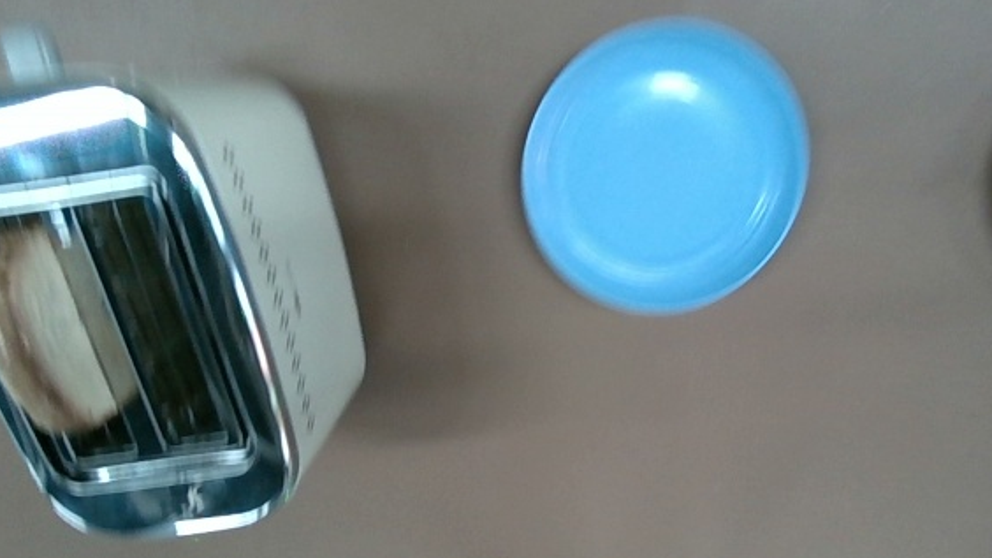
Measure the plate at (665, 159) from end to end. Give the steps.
Physical size ≈ 20.4 cm
Endpoints: (665, 20), (665, 312)
Size in the image = 312 - 20 = 292 px
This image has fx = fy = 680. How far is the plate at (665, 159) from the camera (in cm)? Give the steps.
Distance = focal length × physical size / size in the image = 680 × 20.4 / 292 = 47.5 cm
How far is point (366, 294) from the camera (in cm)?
53.2
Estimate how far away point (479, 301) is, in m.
0.536
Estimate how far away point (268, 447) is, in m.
0.379
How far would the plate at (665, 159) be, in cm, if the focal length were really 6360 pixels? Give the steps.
Distance = focal length × physical size / size in the image = 6360 × 20.4 / 292 = 444.3 cm
